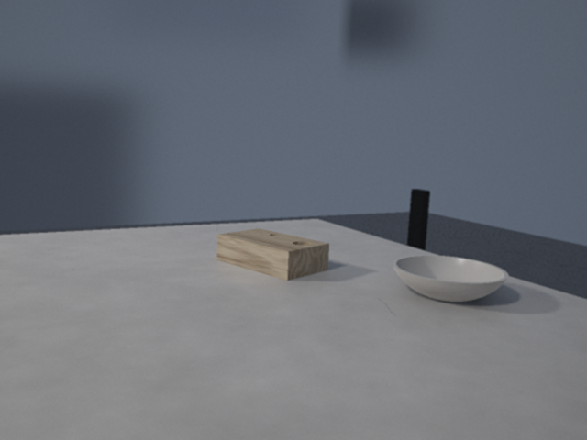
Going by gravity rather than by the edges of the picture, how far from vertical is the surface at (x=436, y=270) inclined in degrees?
46
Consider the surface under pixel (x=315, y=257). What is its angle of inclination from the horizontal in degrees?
90
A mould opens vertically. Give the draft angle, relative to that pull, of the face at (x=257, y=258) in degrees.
0
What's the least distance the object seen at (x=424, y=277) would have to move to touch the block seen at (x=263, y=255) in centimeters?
6.5
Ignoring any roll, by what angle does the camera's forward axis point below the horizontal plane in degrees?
9
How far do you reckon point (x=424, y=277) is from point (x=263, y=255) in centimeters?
14.2
